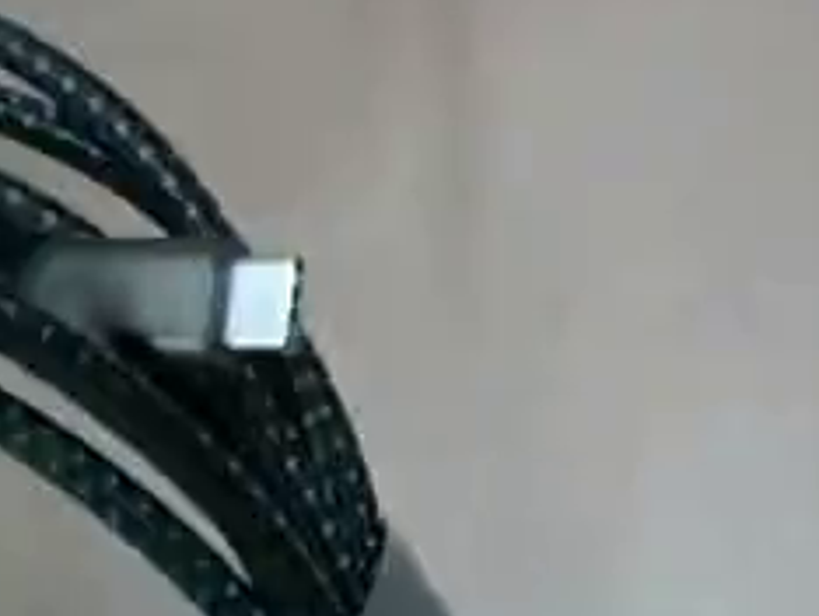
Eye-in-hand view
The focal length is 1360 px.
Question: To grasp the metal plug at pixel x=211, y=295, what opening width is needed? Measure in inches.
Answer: 0.5 in.

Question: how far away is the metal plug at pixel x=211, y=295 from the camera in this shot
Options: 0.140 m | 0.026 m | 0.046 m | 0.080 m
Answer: 0.140 m

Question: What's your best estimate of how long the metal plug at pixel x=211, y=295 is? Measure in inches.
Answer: 1.1 in.

